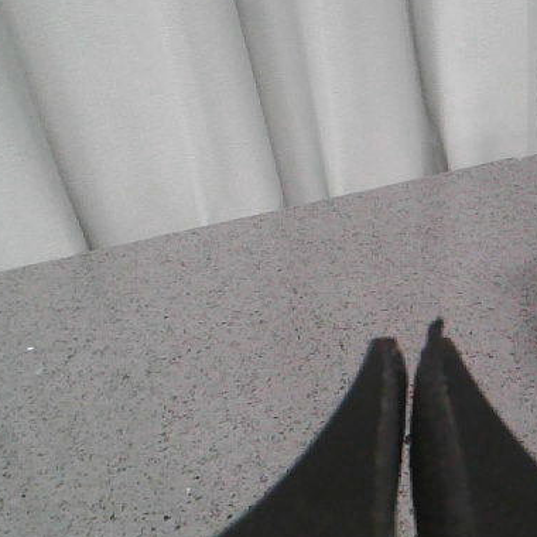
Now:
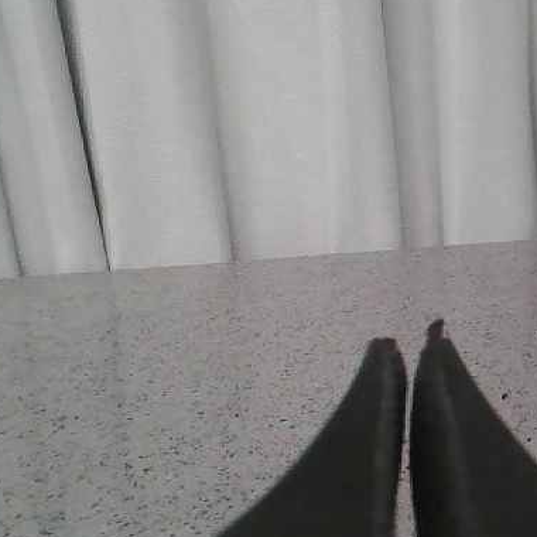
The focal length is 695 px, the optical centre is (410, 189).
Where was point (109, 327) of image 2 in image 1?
out of view
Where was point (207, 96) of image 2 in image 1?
[10, 68]
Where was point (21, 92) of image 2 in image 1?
out of view
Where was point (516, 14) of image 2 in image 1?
out of view
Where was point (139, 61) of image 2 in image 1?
out of view
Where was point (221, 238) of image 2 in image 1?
[67, 228]
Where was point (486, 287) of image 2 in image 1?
[379, 262]
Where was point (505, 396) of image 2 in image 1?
hidden
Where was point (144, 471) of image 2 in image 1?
out of view
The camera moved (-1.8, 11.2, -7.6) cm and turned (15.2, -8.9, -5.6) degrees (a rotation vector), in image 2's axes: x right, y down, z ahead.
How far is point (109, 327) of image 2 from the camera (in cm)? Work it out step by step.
In image 1: out of view, so can't triangulate
Depth by eye ≈ 51.0 cm
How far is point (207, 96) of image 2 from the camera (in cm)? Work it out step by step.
In image 1: (10, 68)
Lens distortion: too large to triangulate
Depth by eye ≈ 61.6 cm
